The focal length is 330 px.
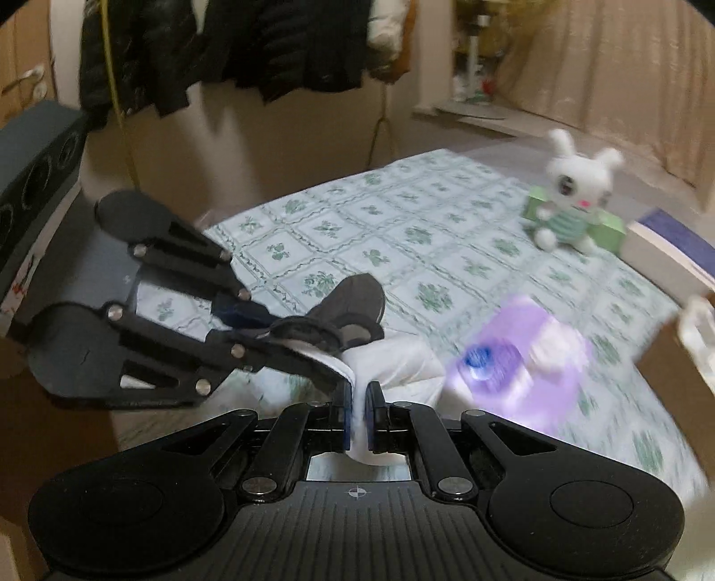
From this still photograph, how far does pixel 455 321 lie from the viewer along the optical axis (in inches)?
13.54

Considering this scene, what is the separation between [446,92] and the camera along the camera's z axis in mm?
1554

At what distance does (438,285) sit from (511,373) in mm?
195

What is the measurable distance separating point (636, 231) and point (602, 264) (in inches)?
3.73

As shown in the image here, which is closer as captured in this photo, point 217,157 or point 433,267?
point 433,267

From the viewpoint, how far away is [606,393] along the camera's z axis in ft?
0.857

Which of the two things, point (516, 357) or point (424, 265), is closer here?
point (516, 357)

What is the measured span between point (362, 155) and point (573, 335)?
1574 mm

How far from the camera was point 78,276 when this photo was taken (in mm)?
109

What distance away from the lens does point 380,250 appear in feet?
1.449

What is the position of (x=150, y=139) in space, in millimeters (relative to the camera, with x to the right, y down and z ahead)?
(-775, -633, 956)

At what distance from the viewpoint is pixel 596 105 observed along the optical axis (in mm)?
1276

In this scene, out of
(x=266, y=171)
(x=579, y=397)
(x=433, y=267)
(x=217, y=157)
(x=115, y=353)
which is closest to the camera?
(x=115, y=353)

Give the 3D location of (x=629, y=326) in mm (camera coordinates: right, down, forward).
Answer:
(351, 22, 327)

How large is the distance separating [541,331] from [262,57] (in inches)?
39.73

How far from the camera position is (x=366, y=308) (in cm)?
19.6

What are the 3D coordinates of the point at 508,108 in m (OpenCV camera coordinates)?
(0.993, -1.319, 1.747)

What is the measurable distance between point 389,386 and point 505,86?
2324mm

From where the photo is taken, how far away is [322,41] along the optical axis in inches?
28.39

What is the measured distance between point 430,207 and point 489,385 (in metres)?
0.400

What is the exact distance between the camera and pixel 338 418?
0.093m

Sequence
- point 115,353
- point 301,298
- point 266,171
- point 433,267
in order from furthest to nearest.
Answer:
point 266,171 → point 433,267 → point 301,298 → point 115,353

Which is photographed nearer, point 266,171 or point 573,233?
point 573,233
